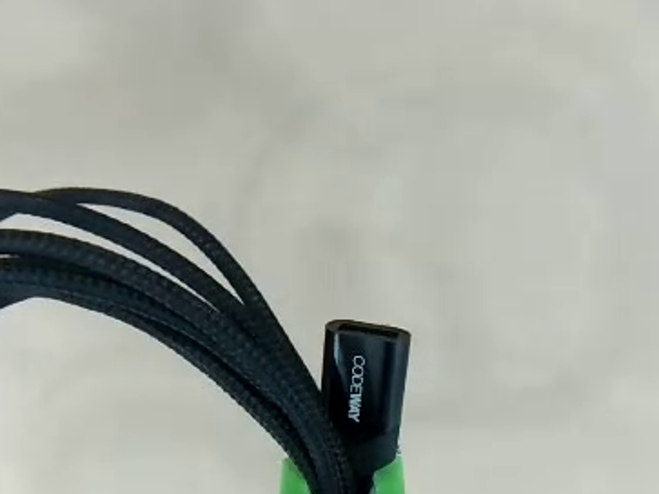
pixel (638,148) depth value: 23.1 centimetres
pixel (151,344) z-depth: 28.7 centimetres
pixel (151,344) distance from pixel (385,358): 18.4 centimetres
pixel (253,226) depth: 26.6 centimetres
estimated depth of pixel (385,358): 12.9 centimetres
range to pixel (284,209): 26.2 centimetres
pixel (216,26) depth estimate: 24.7 centimetres
